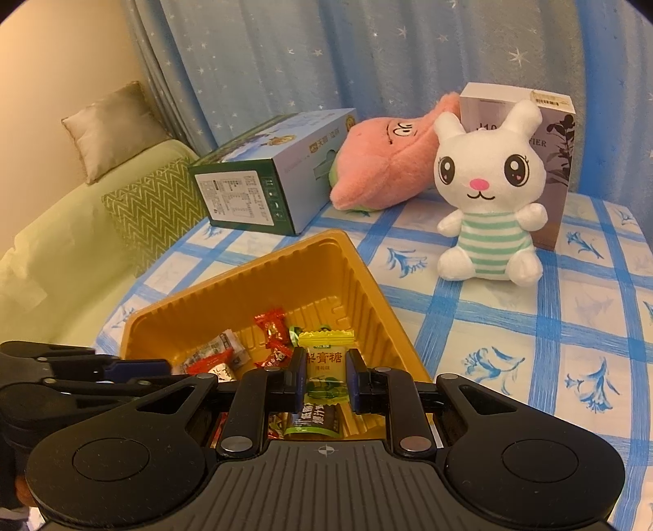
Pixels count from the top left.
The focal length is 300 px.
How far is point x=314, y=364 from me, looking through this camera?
around 138 mm

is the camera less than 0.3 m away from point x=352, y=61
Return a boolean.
false

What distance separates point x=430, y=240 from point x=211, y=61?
around 1065 mm

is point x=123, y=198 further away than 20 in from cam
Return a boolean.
true

